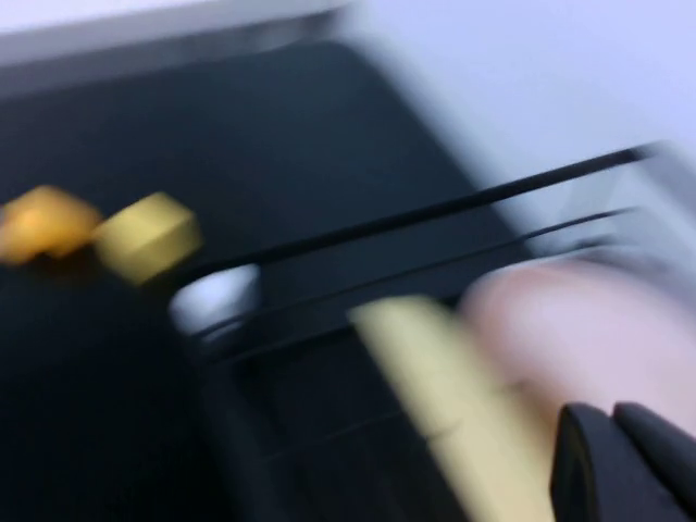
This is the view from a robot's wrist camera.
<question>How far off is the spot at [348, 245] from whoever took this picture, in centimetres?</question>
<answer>about 45.5 centimetres</answer>
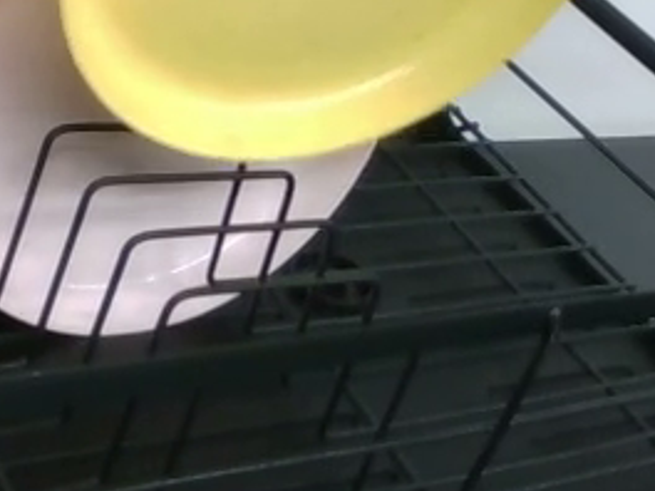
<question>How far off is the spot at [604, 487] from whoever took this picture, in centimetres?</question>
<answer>about 60.3 centimetres</answer>
